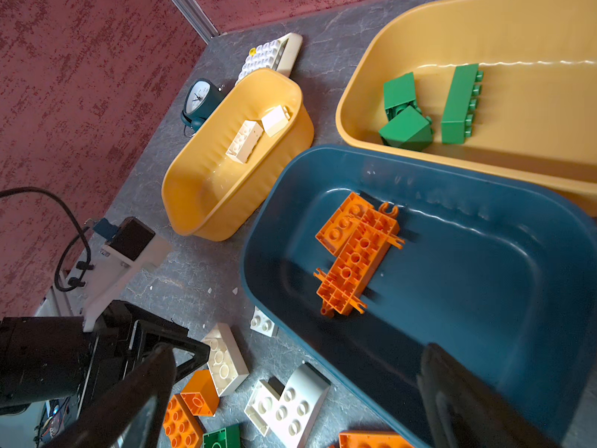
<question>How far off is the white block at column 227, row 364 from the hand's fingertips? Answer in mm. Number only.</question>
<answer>219</answer>
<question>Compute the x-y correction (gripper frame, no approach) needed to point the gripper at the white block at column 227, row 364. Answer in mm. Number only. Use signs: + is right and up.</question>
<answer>-74, -169</answer>
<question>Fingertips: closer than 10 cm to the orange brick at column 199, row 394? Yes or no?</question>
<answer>no</answer>
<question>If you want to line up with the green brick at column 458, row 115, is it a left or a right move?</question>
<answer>right</answer>
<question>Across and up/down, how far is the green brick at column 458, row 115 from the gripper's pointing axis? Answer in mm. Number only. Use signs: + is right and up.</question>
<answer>149, 65</answer>
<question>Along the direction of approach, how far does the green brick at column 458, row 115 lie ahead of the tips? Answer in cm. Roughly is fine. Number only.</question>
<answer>18</answer>
